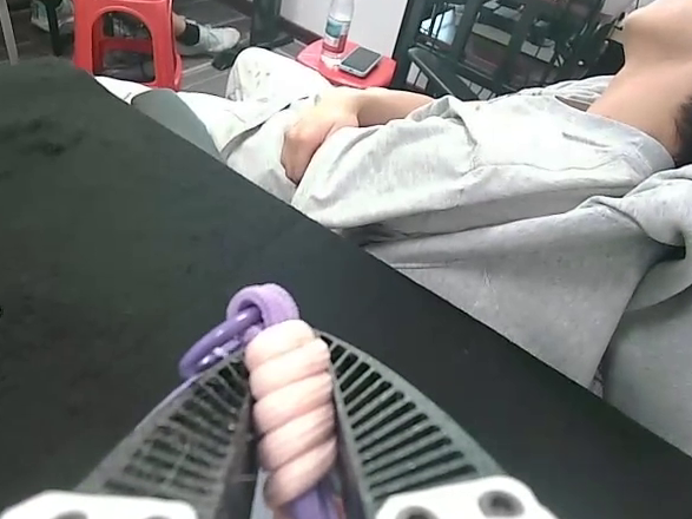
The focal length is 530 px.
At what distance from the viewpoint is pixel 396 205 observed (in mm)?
512

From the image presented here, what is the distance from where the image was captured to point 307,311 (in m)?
0.45

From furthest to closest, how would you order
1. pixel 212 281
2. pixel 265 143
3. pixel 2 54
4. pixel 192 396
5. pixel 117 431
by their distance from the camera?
pixel 2 54 → pixel 265 143 → pixel 212 281 → pixel 117 431 → pixel 192 396

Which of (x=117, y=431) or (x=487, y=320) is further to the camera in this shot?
(x=487, y=320)

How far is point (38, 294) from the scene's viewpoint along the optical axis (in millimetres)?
410

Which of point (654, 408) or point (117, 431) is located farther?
point (654, 408)

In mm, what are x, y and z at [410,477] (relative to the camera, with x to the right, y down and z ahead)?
(11, 36, 90)

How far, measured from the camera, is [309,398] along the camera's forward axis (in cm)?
11.3

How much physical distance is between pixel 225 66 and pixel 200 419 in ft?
7.38

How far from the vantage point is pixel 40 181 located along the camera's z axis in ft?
1.61

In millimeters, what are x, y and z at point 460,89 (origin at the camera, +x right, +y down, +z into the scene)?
(214, -320, 999)

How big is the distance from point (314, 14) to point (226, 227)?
6.288 feet

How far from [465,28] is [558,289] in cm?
73.2

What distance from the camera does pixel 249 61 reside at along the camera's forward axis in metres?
1.10

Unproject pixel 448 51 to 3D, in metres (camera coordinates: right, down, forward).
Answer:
(0.210, -0.427, 1.091)

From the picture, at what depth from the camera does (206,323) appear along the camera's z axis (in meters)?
0.42

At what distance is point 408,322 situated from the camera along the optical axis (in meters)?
0.47

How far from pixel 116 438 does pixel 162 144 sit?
0.33m

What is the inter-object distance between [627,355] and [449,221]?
0.20 meters

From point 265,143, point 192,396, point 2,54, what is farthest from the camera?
point 2,54

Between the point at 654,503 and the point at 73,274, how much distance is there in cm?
47.7

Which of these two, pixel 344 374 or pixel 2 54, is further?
pixel 2 54

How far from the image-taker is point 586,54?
1.10m
